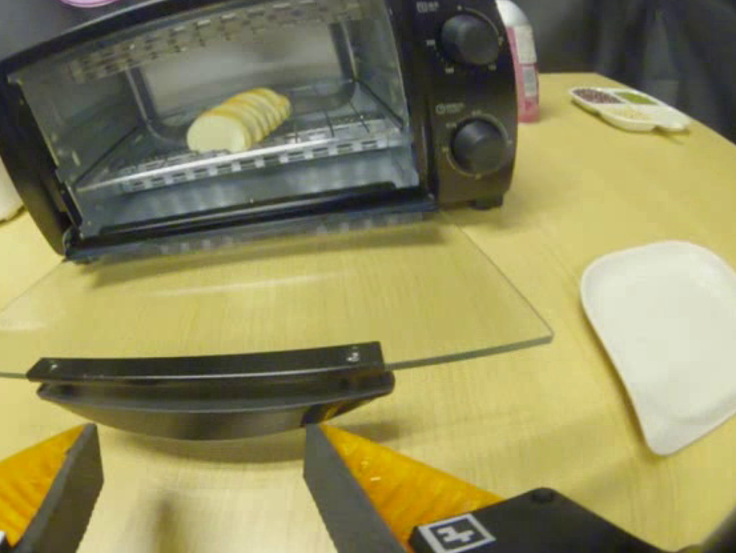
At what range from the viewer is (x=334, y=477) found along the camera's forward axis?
11.5cm

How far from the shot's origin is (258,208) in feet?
0.910

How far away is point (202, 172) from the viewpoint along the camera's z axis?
0.296 m

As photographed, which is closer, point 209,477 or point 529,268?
point 209,477

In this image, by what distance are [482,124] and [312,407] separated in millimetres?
217

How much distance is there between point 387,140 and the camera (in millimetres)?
308

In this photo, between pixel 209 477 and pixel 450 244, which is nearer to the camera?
pixel 209 477

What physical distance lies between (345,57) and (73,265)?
348 millimetres

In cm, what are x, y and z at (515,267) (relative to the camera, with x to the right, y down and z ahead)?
(9.8, -0.6, 27.3)

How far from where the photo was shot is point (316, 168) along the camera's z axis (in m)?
0.324

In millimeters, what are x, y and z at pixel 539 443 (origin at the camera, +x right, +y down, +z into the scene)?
(83, 80, 169)

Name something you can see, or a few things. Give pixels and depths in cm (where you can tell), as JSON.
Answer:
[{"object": "bottle", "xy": [519, 64]}, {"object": "small dish", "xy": [628, 108]}, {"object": "pale sliced bread loaf", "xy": [237, 120], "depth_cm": 25.7}, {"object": "black handle", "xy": [213, 383]}, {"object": "empty white plate", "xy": [678, 337]}]

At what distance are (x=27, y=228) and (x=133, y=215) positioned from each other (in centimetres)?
20.7

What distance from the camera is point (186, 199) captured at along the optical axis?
0.295 metres

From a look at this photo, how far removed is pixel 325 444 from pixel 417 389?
0.077m

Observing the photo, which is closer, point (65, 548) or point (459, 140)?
point (65, 548)

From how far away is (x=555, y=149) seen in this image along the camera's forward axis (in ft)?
1.438

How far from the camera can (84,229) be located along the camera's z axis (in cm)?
25.1
